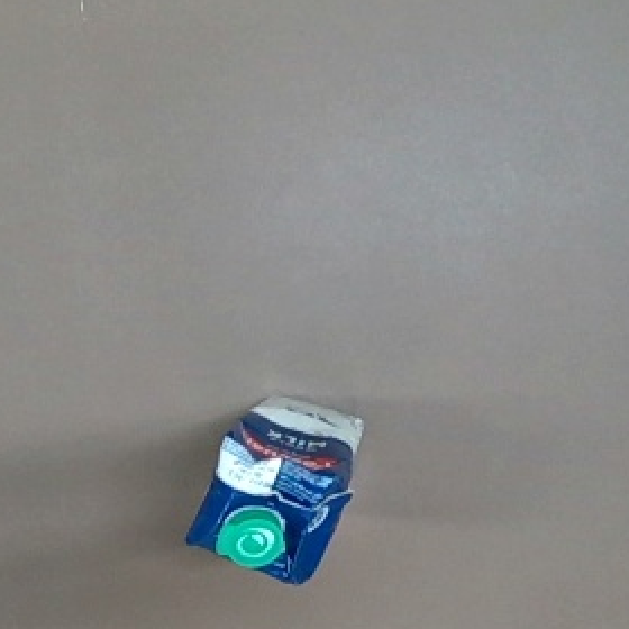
- true width of the green cap: 3 centimetres
- lens-to-green cap distance: 45 centimetres
